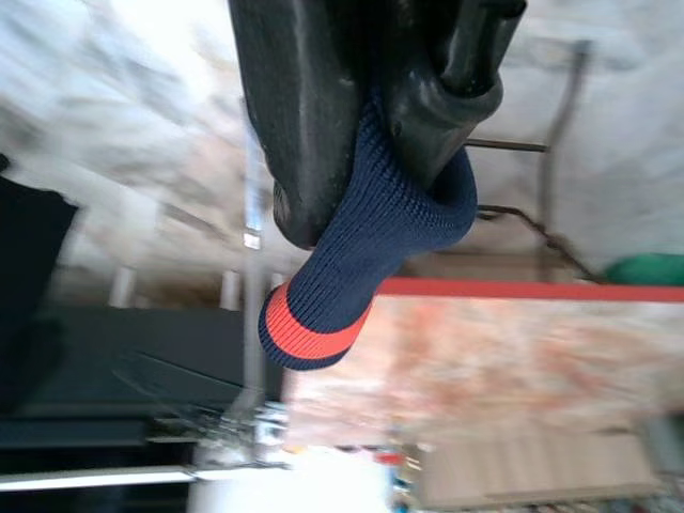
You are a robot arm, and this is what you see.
**Need depth of the spot at (181,219) from the camera. (in m) Format: JSON**
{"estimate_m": 1.400}

**Can you tell how much farther the camera is from the spot at (156,154) than from the spot at (44,46)? (in m) Format: JSON**
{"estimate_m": 0.266}

**Looking from the camera, how much further away is the spot at (89,157) than the spot at (77,88)? (in m) Format: JSON**
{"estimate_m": 0.180}

**is the camera less than 0.7 meters away from the spot at (564,428)
Format: JSON**
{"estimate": false}

